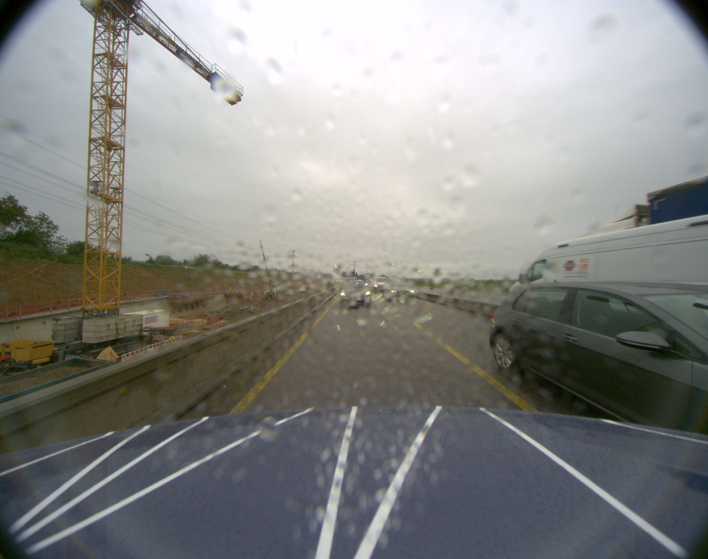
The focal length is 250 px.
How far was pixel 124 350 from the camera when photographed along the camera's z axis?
2287 centimetres

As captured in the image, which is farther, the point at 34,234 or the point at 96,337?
the point at 34,234

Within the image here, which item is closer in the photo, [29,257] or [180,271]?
[29,257]

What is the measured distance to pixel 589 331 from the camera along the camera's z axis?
3065 mm

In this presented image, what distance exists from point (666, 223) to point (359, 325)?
382 inches

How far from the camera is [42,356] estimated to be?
1788cm

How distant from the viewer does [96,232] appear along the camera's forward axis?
21895 mm

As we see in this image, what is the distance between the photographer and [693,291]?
4.34 m

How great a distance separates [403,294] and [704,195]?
1235 centimetres

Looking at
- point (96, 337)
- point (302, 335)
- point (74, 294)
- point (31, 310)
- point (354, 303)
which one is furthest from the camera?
point (74, 294)

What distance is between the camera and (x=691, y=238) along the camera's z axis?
4.46m

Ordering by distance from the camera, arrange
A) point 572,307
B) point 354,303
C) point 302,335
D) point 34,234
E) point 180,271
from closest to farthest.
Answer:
point 572,307, point 302,335, point 354,303, point 34,234, point 180,271

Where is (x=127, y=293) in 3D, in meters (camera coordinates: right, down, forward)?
(-33.01, 1.66, 36.03)

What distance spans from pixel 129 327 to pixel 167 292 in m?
23.9

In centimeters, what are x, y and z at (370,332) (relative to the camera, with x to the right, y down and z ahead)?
(47, 157, 777)

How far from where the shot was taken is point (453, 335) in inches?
282

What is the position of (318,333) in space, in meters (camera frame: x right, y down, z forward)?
(-1.16, 1.62, 7.76)

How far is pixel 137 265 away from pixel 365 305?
196 ft

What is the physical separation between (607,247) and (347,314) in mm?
9112

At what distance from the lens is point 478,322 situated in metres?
9.18

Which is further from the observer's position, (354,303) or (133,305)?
(133,305)

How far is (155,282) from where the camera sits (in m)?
49.0

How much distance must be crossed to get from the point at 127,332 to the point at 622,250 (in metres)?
32.6
